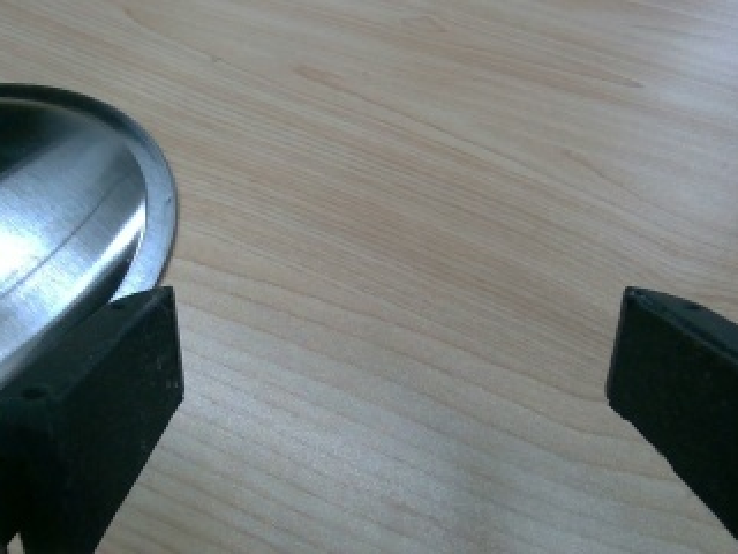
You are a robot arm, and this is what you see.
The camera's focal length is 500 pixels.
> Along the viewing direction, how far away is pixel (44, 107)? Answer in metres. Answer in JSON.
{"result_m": 0.182}
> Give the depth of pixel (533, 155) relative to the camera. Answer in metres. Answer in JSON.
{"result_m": 0.193}
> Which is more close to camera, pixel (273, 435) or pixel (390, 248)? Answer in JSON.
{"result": "pixel (273, 435)"}
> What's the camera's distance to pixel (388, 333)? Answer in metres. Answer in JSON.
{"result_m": 0.149}
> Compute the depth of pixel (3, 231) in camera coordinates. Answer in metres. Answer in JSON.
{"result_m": 0.151}
